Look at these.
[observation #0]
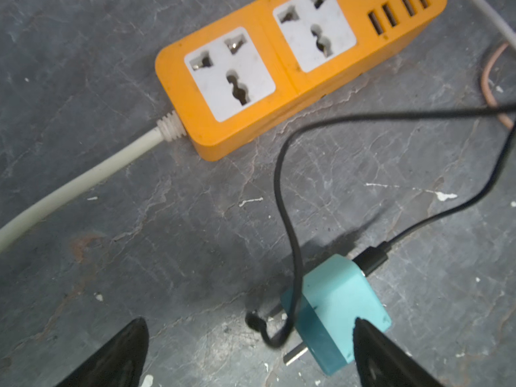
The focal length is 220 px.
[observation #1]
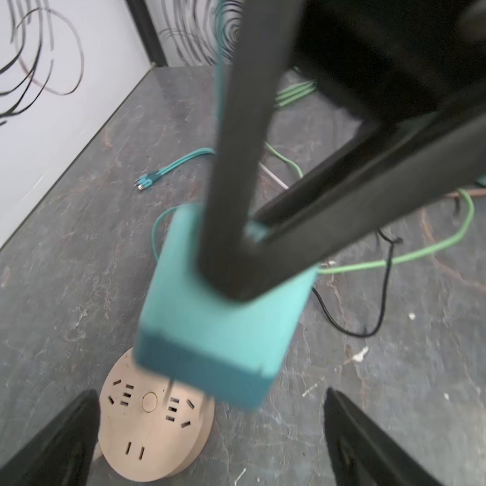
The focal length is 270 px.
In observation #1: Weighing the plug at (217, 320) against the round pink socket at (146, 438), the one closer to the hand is the plug.
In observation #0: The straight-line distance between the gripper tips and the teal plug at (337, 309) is 4.8 cm.
